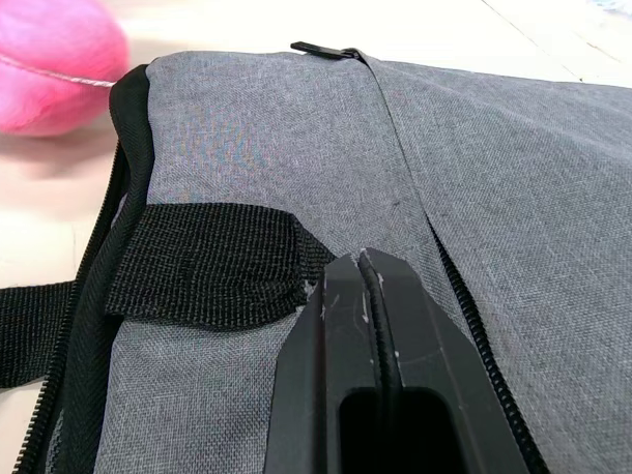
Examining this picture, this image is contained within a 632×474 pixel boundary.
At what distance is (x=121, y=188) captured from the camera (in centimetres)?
13.0

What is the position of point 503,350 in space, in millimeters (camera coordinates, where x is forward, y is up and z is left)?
(82, -23, -38)

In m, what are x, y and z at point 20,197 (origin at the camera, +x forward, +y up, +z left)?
(0.164, 0.016, 0.120)

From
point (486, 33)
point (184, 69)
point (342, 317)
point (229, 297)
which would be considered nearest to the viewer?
point (342, 317)

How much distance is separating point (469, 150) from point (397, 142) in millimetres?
22

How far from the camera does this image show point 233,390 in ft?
0.281

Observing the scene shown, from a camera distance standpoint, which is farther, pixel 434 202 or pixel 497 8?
pixel 497 8

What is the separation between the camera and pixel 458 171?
116 mm

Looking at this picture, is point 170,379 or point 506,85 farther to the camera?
point 506,85

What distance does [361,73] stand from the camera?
0.487 ft

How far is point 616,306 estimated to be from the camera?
3.46 inches

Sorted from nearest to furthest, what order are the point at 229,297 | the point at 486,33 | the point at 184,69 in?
1. the point at 229,297
2. the point at 184,69
3. the point at 486,33

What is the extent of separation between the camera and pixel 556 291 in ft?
0.299

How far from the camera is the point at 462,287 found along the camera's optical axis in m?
0.093

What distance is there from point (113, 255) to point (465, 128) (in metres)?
0.108

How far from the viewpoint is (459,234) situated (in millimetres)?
104

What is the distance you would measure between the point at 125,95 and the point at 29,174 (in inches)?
2.57

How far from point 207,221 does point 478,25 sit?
365mm

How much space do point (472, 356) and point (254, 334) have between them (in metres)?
0.050

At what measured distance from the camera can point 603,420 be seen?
0.244 ft

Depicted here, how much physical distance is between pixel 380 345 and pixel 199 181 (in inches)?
3.18

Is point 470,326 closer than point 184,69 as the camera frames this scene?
Yes

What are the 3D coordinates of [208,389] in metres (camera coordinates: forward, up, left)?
(0.087, -0.032, 0.023)
